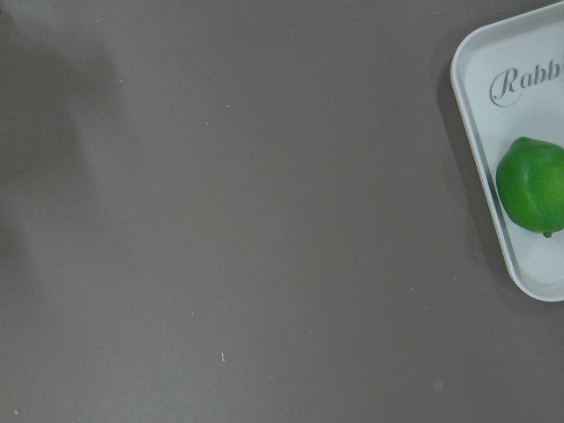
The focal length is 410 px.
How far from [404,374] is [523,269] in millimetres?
126

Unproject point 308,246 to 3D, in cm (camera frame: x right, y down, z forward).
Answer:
(2.1, 2.6, 32.5)

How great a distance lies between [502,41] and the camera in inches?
12.34

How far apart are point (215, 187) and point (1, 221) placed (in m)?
0.175

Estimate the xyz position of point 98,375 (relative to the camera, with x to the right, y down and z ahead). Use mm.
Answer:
(-149, 131, 332)

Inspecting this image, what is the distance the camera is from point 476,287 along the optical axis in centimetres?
32.4

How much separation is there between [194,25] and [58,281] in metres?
0.230

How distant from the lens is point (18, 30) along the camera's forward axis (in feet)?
1.056

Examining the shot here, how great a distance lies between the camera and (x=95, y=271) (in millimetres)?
328

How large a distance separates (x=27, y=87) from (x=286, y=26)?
21.0cm

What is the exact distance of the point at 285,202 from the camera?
12.74 inches

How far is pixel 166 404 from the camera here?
1.088 ft

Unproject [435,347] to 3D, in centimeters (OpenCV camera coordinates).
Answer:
(12.2, 10.7, 32.7)

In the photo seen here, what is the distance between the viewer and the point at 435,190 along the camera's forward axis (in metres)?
0.321

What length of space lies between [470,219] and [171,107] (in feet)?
0.822

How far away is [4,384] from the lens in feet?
1.093

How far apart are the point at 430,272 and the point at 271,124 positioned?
17.1cm

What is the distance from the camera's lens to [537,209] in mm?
279
